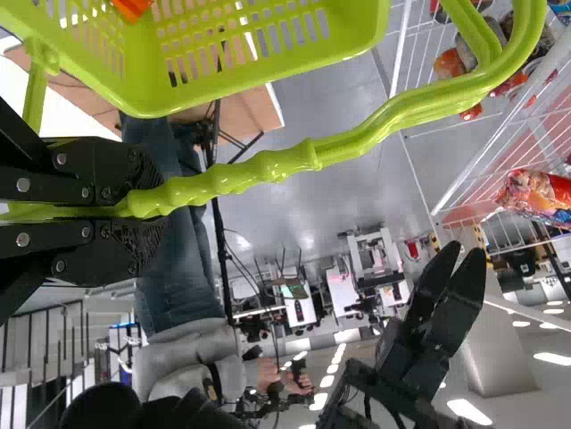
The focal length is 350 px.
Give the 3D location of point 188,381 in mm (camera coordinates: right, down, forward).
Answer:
(-267, 471, 965)

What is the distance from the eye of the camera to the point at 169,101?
34.3 centimetres

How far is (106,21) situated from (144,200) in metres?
0.216

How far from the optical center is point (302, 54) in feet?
1.075

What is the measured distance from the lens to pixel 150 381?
1013 mm

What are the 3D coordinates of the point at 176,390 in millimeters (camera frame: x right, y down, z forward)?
(-298, 491, 955)

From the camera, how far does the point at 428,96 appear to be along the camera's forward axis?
156 mm

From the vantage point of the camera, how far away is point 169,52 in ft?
1.148

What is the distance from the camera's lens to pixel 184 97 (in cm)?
34.1

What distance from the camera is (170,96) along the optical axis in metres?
0.344

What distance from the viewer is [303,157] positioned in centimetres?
15.5

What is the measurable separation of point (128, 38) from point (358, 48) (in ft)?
0.678
